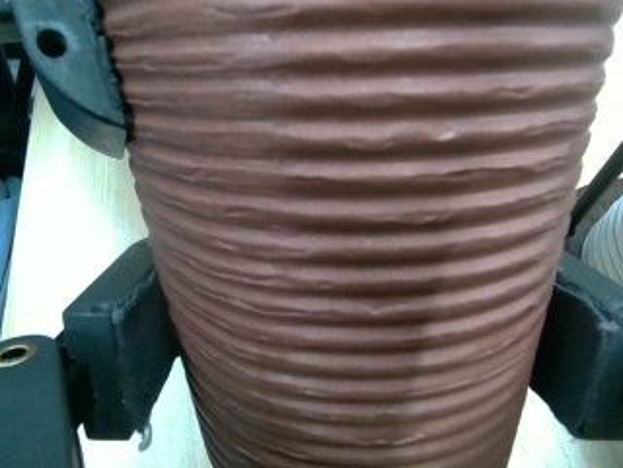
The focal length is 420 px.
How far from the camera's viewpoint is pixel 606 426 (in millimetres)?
68

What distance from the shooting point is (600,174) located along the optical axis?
0.526 feet

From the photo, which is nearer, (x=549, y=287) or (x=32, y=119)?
(x=549, y=287)

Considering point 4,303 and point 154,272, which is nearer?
point 154,272

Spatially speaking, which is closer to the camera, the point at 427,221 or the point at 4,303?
the point at 427,221

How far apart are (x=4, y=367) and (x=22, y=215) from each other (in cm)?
20.8

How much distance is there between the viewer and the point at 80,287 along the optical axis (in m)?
0.203

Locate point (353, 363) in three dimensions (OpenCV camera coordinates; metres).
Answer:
(0.005, 0.017, 0.055)

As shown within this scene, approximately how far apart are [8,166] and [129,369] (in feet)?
0.982

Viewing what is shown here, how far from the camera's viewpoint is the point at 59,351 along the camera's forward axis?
0.062 meters

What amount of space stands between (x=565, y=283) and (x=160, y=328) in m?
0.071

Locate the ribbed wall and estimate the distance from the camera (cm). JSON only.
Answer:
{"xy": [359, 256], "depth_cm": 4.9}

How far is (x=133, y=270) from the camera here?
0.244 feet

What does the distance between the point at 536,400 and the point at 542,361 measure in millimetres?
111

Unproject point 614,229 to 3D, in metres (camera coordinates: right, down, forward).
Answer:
(0.116, -0.002, 0.164)

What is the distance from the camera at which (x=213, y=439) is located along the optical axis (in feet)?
0.243

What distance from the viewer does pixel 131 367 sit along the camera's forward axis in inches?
2.60

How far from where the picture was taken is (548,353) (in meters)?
0.076
